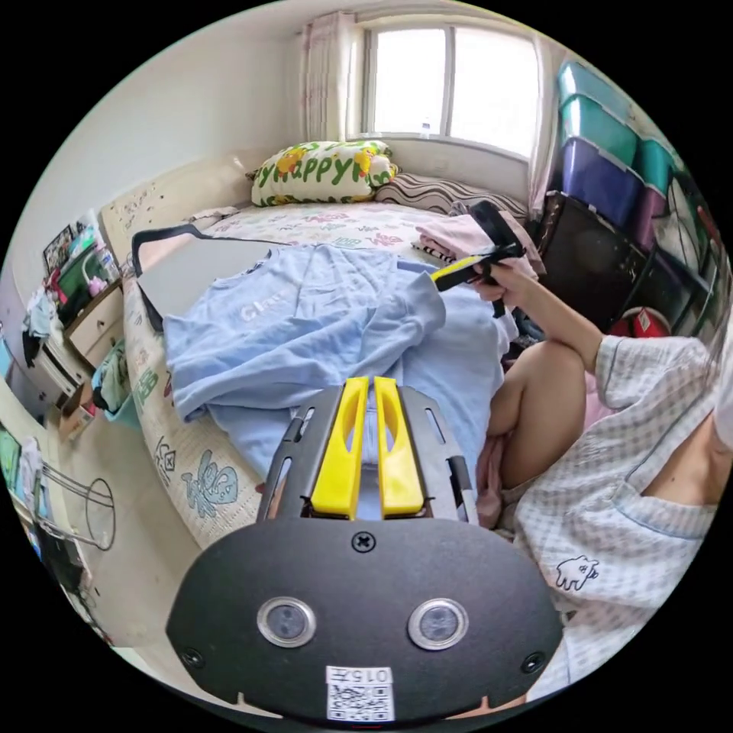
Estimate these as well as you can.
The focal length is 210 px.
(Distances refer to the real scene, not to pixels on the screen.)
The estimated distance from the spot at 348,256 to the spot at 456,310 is 0.33 meters.
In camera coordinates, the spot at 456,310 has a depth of 0.40 meters.
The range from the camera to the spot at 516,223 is 0.76 meters.
